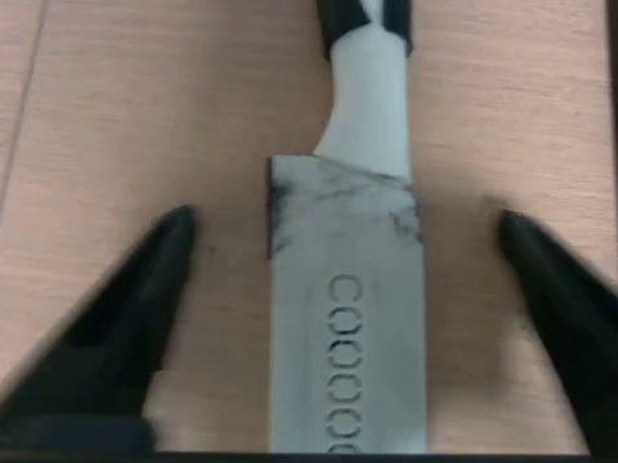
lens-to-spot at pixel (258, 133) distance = 149 millimeters
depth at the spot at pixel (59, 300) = 142 millimeters
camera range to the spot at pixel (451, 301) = 138 millimeters
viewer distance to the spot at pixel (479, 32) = 152 millimeters
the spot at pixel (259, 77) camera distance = 152 millimeters
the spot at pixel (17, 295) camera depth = 142 millimeters
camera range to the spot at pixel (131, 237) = 145 millimeters
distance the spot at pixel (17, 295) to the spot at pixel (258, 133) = 98 millimeters
